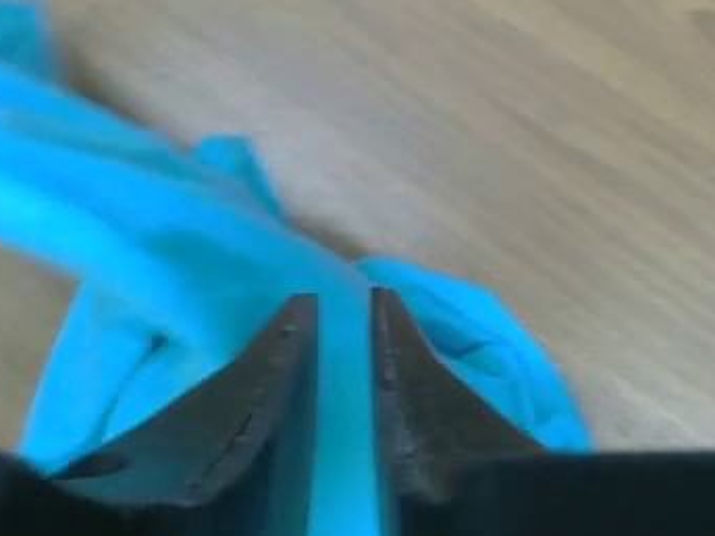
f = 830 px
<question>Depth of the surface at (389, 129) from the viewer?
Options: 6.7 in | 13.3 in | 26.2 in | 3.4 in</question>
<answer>13.3 in</answer>
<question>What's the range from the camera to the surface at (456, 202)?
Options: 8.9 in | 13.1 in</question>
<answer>13.1 in</answer>
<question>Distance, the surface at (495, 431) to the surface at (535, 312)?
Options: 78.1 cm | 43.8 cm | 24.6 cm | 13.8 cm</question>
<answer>24.6 cm</answer>
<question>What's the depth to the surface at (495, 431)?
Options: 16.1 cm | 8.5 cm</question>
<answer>8.5 cm</answer>
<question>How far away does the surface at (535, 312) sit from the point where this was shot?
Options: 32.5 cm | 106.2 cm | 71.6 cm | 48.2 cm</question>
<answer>32.5 cm</answer>
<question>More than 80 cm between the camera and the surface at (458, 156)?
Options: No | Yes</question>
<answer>No</answer>
